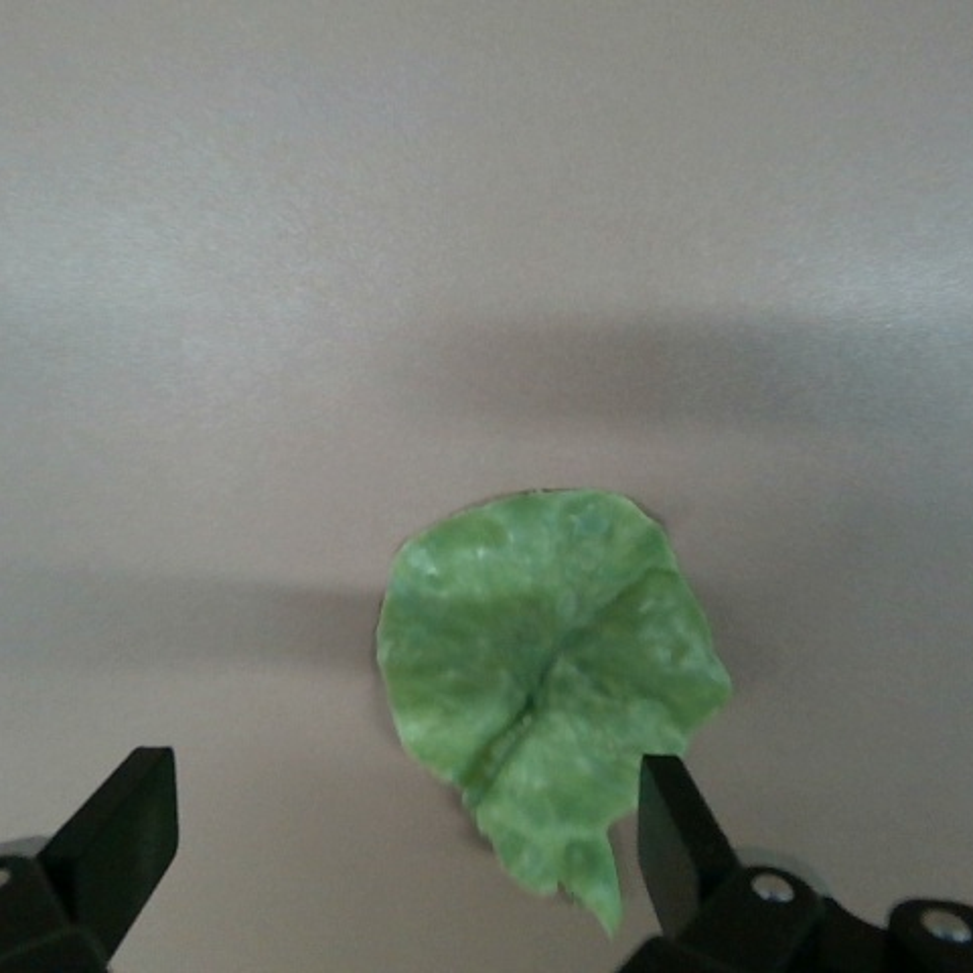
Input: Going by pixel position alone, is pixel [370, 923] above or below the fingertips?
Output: Below.
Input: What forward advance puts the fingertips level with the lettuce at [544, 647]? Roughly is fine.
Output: 10 cm.
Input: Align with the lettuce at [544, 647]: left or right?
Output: Right.
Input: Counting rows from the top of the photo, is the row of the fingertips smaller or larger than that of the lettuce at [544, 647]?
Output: Larger.
